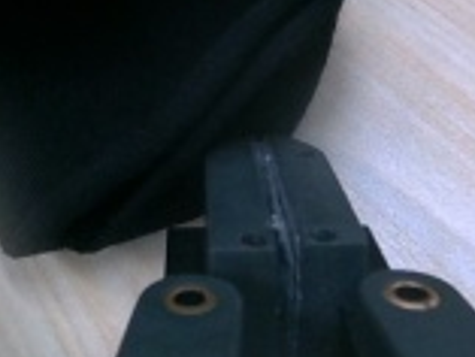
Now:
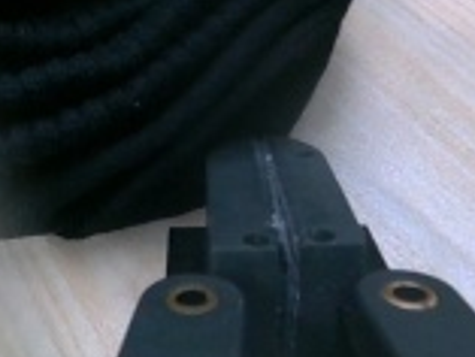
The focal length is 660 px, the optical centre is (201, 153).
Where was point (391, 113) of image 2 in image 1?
[387, 102]
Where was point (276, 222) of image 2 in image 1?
on the gripper
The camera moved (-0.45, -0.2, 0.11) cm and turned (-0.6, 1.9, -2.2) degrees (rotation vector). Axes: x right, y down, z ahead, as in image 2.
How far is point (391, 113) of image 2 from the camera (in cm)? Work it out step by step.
In image 1: (387, 102)
Lens distortion: small
Without the rotation = (387, 102) rotated by (0.6, -1.9, 2.2) degrees = (366, 102)
Shift in x = 366 - 391 = -25 px
Pixels from centre = 366 - 201 = 165 px
Depth = (focal length * move right - pixels from centre * move ahead) / shift = (660 * (-0.45) - 165 * 0.11) / (-25) = (-297 - 18.15) / (-25) = -315.15 / (-25) = 12.6 cm
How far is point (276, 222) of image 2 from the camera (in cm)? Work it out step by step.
In image 1: it moves with the camera, so can't triangulate
Estimated depth ~ 7.7 cm
